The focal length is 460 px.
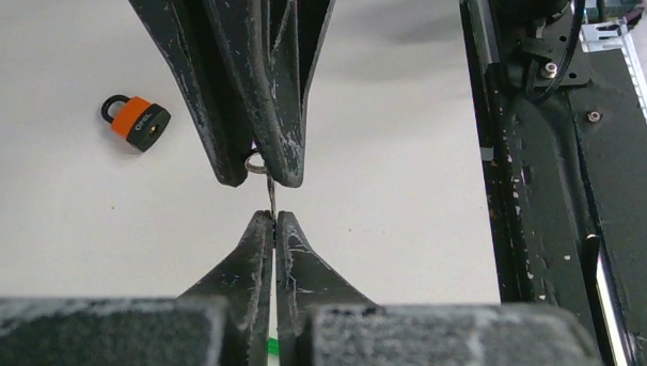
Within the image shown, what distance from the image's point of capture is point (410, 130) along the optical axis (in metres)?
0.429

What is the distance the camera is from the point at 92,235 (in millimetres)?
405

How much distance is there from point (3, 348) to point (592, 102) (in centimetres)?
47.6

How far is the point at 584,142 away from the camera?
411 mm

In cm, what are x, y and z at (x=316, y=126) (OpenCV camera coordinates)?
(-0.8, -5.4, 43.4)

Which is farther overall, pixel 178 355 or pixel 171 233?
pixel 171 233

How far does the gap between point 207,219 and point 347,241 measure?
12.5 cm

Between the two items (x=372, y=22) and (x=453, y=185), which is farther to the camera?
(x=372, y=22)

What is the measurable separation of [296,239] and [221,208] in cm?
30.6

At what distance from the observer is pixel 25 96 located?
18.14 inches

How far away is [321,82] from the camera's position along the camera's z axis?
1.475ft

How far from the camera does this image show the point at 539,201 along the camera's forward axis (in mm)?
398

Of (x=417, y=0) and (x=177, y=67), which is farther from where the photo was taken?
(x=417, y=0)

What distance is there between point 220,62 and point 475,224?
0.325 meters

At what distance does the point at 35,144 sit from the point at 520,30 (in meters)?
0.490

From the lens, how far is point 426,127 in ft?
1.408

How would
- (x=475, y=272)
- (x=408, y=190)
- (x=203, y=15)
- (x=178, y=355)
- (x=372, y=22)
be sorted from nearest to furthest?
1. (x=178, y=355)
2. (x=203, y=15)
3. (x=475, y=272)
4. (x=408, y=190)
5. (x=372, y=22)

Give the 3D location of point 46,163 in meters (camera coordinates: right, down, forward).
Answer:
(-0.276, -0.019, 0.432)

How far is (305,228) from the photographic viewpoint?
40.0 centimetres

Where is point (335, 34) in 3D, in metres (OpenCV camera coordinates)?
(0.012, -0.152, 0.468)

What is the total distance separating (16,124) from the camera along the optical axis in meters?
0.449

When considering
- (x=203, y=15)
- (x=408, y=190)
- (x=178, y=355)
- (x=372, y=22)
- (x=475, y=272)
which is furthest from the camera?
(x=372, y=22)

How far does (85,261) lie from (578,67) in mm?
478
